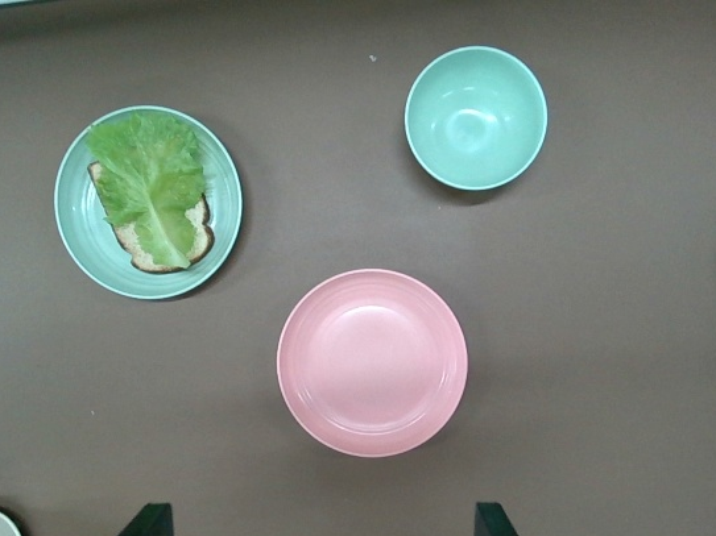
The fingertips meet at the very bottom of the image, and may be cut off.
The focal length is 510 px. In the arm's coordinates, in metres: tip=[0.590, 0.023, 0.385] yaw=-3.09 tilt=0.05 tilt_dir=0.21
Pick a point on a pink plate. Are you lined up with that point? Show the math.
Pink plate: at (373, 362)
Spot straight below the gripper: (366, 344)
Gap right in the image ≈ 0.008 m
Gap up in the image ≈ -0.019 m
Image right, in the arm's axes = (cos(yaw), sin(yaw)) = (cos(-3.09), sin(-3.09)) = (-0.999, -0.052)
Image up, in the arm's axes = (-sin(yaw), cos(yaw)) = (0.052, -0.999)
Move = gap right × image right + gap up × image up = 0.008 × (-0.999, -0.052) + (-0.019) × (0.052, -0.999) = (-0.009, 0.019) m
Target = tip + move = (0.590, 0.023) + (-0.009, 0.019) = (0.581, 0.042) m
Distance to move = √((-0.009)² + 0.019²) = 0.021 m
Lined up (within 0.02 m)? 0.021 ≥ 0.02, so no
